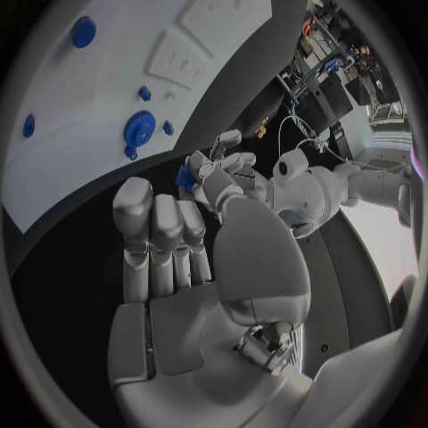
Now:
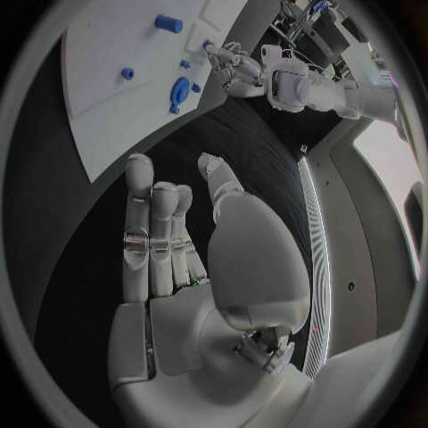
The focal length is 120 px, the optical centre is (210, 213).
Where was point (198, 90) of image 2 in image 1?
[170, 131]
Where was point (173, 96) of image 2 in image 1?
[128, 135]
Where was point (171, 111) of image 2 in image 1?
[125, 153]
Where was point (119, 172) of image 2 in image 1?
[57, 217]
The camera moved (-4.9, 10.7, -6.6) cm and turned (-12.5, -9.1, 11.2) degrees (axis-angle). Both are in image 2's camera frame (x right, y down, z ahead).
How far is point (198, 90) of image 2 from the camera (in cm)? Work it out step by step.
Same point in image 1: (170, 131)
Lens distortion: too large to triangulate
Estimated depth ≈ 26.8 cm
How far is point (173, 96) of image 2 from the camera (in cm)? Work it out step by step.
Same point in image 1: (128, 135)
Lens distortion: too large to triangulate
Estimated depth ≈ 21.7 cm
